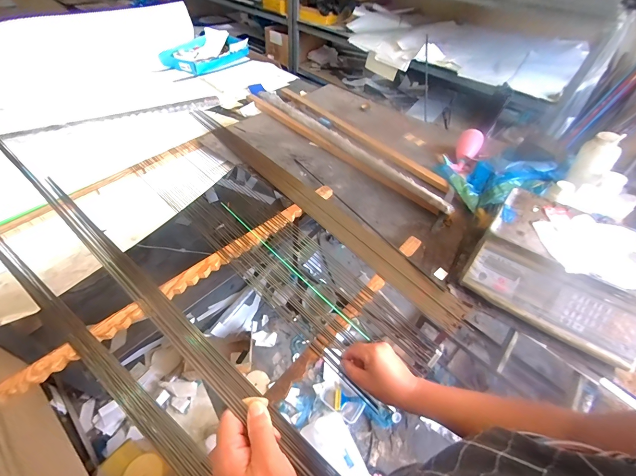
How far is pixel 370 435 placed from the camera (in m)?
1.159

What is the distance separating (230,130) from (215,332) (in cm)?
90.6

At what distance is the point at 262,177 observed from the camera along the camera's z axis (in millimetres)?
932

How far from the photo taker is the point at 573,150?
1.657 metres

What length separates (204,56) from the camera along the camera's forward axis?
1.551 meters

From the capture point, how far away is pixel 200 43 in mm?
1586

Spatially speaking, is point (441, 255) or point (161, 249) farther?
point (161, 249)

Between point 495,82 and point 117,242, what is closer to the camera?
point 117,242

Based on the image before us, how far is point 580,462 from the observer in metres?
0.199

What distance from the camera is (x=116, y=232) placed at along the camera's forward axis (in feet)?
2.824

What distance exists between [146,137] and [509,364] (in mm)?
1726

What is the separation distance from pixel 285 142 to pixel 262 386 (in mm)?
1022

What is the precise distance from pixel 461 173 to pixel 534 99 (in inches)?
23.77

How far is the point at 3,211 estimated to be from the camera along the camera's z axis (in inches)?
30.72

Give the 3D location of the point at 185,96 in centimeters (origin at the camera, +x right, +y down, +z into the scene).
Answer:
(-56.9, -61.0, 128.3)

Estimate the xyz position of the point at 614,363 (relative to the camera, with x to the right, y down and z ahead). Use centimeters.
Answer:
(54.9, 23.3, 55.2)

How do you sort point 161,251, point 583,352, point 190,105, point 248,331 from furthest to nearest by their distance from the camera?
point 161,251
point 248,331
point 190,105
point 583,352

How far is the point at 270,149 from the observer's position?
1046 mm

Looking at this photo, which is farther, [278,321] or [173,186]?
[278,321]

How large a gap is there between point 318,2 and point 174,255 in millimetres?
1739

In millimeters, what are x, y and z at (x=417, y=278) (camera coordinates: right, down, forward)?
(229, 92, 685)

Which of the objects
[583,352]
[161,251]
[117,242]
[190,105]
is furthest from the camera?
[161,251]

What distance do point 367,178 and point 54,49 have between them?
1.556 metres
